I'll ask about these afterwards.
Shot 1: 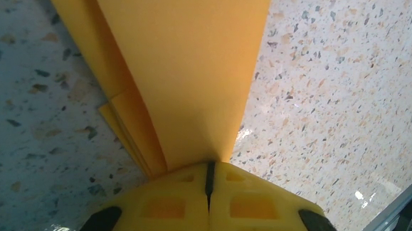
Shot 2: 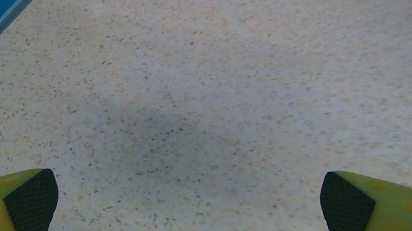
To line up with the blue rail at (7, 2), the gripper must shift left.
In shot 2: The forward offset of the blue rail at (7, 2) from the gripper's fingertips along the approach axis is thirty-five centimetres.
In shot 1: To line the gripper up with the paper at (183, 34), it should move one centimetre to the left and five centimetres up.
